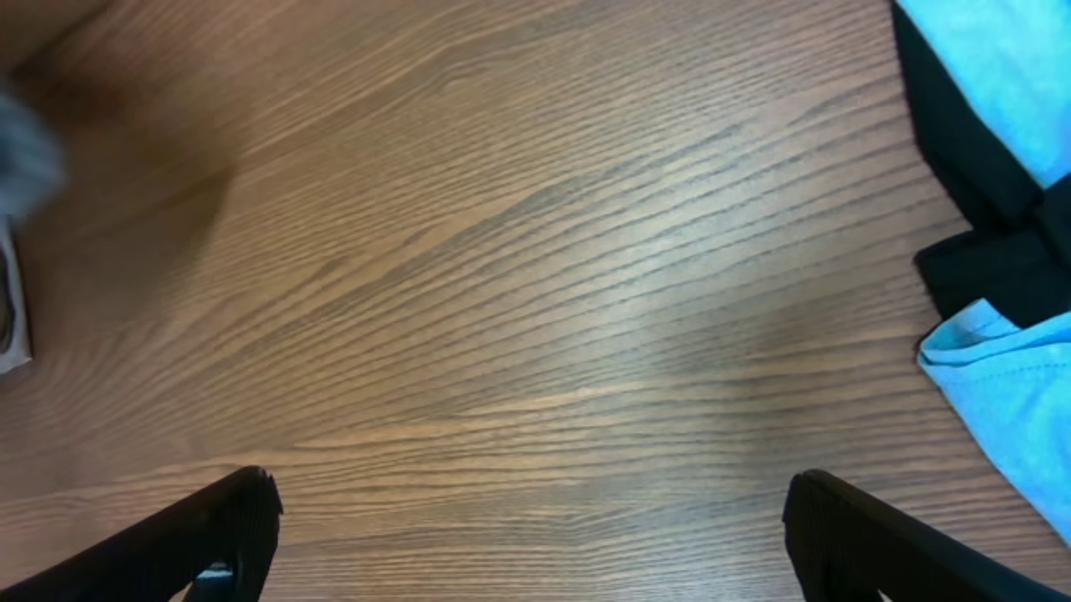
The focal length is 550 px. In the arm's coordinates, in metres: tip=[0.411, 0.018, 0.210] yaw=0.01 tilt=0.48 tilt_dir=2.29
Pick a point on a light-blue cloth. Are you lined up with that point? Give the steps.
Light-blue cloth: at (998, 40)
Going straight down, the gripper lands at: (659, 336)
Error right in the picture ≈ 0.141 m
Error up in the picture ≈ 0.137 m
Picture right, in the arm's axes = (cos(yaw), sin(yaw)) = (cos(0.01), sin(0.01)) = (1.000, 0.010)
Picture up, in the arm's axes = (-sin(yaw), cos(yaw)) = (-0.010, 1.000)
Move = error right · picture right + error up · picture up = 0.141 · (1.000, 0.010) + 0.137 · (-0.010, 1.000) = (0.140, 0.138) m
Target = tip + move = (0.411, 0.018) + (0.140, 0.138) = (0.551, 0.156) m
Distance to move = √(0.140² + 0.138²) = 0.197 m
Lined up (within 0.02 m)? 0.197 ≥ 0.02, so no
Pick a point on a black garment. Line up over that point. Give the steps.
Black garment: at (1001, 265)
Going straight down, the gripper lands at: (659, 336)
Error right in the picture ≈ 0.140 m
Error up in the picture ≈ 0.041 m
Picture right, in the arm's axes = (cos(yaw), sin(yaw)) = (cos(0.01), sin(0.01)) = (1.000, 0.010)
Picture up, in the arm's axes = (-sin(yaw), cos(yaw)) = (-0.010, 1.000)
Move = error right · picture right + error up · picture up = 0.140 · (1.000, 0.010) + 0.041 · (-0.010, 1.000) = (0.140, 0.042) m
Target = tip + move = (0.411, 0.018) + (0.140, 0.042) = (0.551, 0.060) m
Distance to move = √(0.140² + 0.042²) = 0.146 m
Lined up already (within 0.02 m)? 0.146 ≥ 0.02, so no
